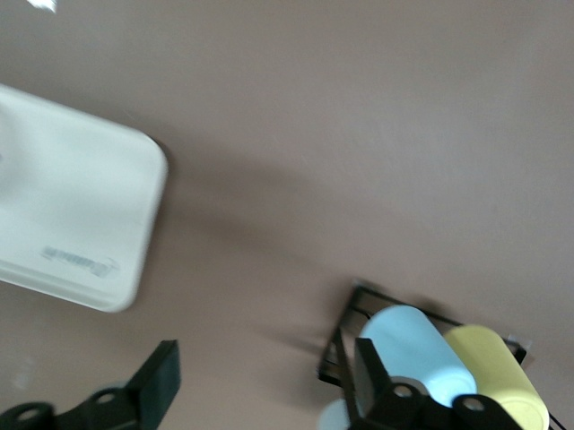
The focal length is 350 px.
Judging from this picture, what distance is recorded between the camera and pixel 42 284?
0.424 m

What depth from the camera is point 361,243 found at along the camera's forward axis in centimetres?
40.8

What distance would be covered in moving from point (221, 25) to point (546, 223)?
426 millimetres

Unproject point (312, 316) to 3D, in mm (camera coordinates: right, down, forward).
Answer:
(28, 121, 429)

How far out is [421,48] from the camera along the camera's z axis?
362 mm

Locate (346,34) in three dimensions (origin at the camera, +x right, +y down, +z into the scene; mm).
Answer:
(59, -193, 361)

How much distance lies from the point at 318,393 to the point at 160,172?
13.43 inches

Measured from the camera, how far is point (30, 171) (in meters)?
0.396

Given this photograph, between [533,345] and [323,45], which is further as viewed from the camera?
[533,345]

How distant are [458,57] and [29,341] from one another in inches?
24.18

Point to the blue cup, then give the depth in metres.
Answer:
[408, 345], 0.300 metres

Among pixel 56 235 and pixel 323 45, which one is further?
pixel 56 235

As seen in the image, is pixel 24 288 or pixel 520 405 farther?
pixel 24 288

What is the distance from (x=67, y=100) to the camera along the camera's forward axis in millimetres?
380

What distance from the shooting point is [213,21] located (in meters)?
0.360

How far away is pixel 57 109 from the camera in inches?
14.99

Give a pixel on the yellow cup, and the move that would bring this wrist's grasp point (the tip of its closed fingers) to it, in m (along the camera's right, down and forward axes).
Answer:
(494, 367), offset (0.180, 0.061, 0.121)

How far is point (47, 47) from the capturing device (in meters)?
0.369

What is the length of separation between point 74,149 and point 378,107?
0.341 m
